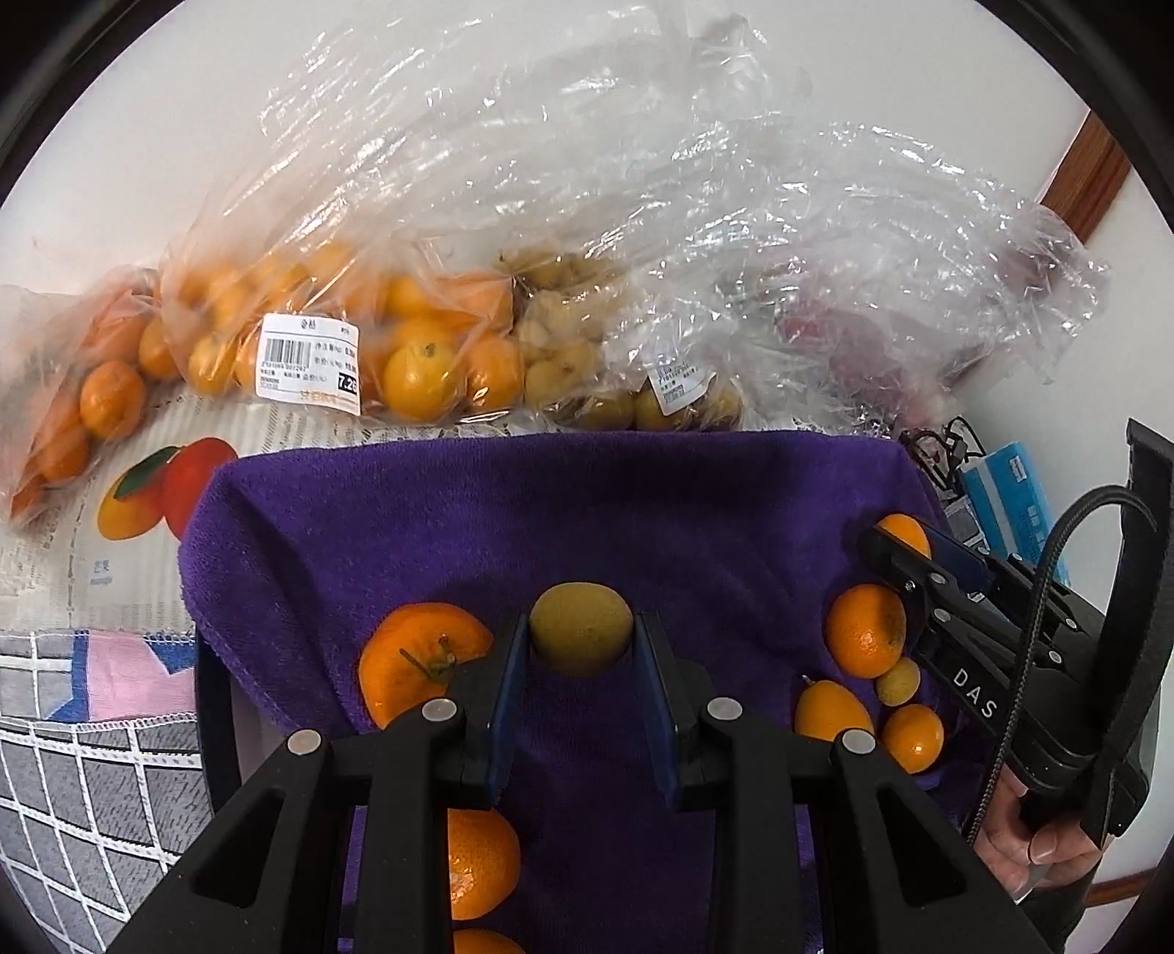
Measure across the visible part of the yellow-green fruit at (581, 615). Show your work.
Actual size ≈ 2.5 cm
Edges: (581, 581), (581, 676)
Size in pixels = 676 - 581 = 95 px
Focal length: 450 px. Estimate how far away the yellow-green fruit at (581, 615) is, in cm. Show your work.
Depth = focal length * actual size / size in pixels = 450 * 2.5 / 95 = 11.8 cm
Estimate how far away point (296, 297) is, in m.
0.143
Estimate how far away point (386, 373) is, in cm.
15.5
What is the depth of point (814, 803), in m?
0.061
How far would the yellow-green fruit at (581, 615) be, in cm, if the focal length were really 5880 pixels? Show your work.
Depth = focal length * actual size / size in pixels = 5880 * 2.5 / 95 = 154.7 cm
